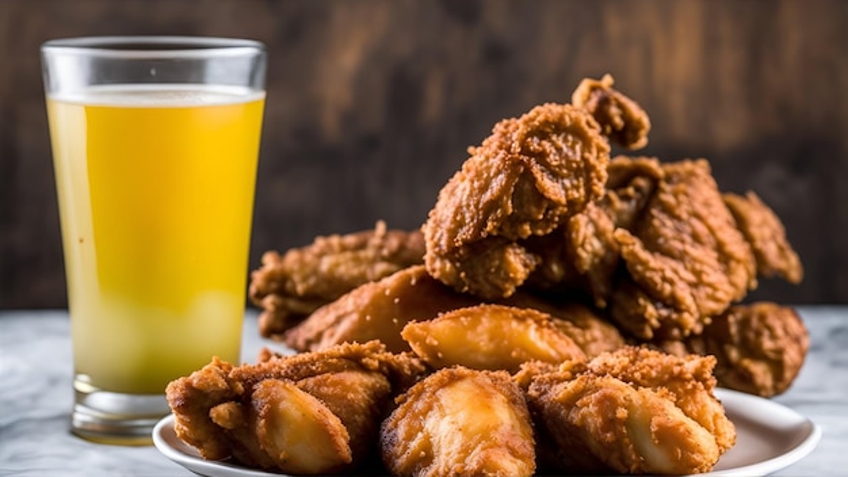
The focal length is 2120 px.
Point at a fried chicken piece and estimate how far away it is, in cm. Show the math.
Pixel: (291, 407)
Edges: (175, 423), (424, 371)
Apparent size = √((424 - 175)² + (423 - 371)²) = 254 px
Actual size ≈ 7.9 cm
Distance from the camera = focal length · actual size / apparent size = 2120 · 7.9 / 254 = 65.9 cm
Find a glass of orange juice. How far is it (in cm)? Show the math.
Pixel: (151, 212)
Edges: (134, 443), (163, 37)
Apparent size = √((163 - 134)² + (443 - 37)²) = 407 px
Actual size ≈ 14.9 cm
Distance from the camera = focal length · actual size / apparent size = 2120 · 14.9 / 407 = 77.6 cm
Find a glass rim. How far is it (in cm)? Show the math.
Pixel: (155, 46)
Edges: (41, 46), (263, 46)
Apparent size = 263 - 41 = 222 px
Actual size ≈ 8.5 cm
Distance from the camera = focal length · actual size / apparent size = 2120 · 8.5 / 222 = 81.2 cm
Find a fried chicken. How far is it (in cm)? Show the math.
Pixel: (524, 189)
Edges: (432, 275), (619, 94)
Apparent size = √((619 - 432)² + (275 - 94)²) = 260 px
Actual size ≈ 9.1 cm
Distance from the camera = focal length · actual size / apparent size = 2120 · 9.1 / 260 = 74.2 cm
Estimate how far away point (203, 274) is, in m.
0.787
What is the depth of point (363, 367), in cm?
68.4
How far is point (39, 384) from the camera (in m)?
0.863
